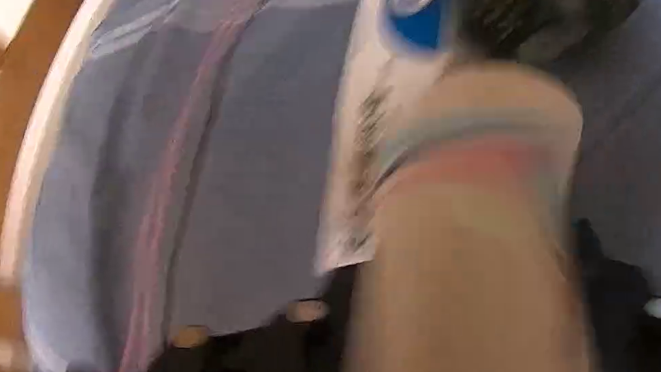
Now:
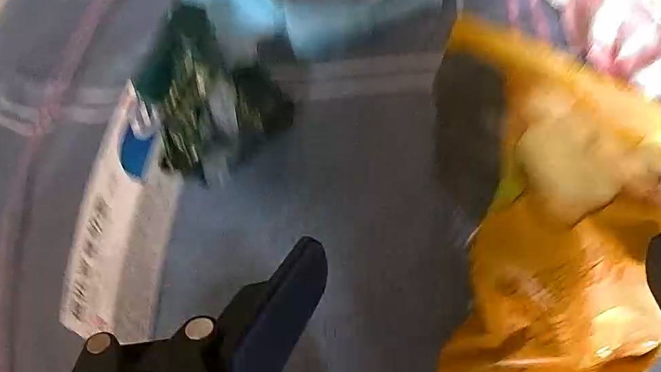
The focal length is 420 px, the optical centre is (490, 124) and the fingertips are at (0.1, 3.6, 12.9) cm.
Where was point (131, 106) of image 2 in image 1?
out of view
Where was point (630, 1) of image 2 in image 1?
out of view
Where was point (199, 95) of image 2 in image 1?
out of view
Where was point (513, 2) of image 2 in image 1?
out of view
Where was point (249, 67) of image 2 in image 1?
out of view
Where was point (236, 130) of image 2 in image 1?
[580, 6]
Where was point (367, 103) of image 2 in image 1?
out of view
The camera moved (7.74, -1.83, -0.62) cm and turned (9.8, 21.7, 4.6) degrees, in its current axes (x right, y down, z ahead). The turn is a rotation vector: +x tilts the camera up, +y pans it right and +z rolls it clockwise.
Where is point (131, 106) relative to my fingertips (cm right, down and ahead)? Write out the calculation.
In image 1: out of view, so can't triangulate
Depth by eye: about 15.6 cm
Right of the camera: about -18.4 cm
Down from the camera: about -0.9 cm
Offset = (right, down, depth) - fingertips = (-18.4, -0.9, 15.6) - (0.1, 3.6, 12.9) = (-18.5, -4.5, 2.7) cm
Between the fingers? no
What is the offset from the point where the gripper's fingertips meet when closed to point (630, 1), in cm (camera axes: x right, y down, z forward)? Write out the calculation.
In image 1: out of view, so can't triangulate
Depth by eye: about 18.1 cm
Right of the camera: about 6.5 cm
Down from the camera: about -5.7 cm
Offset = (right, down, depth) - fingertips = (6.5, -5.7, 18.1) - (0.1, 3.6, 12.9) = (6.4, -9.3, 5.2) cm
Between the fingers? no
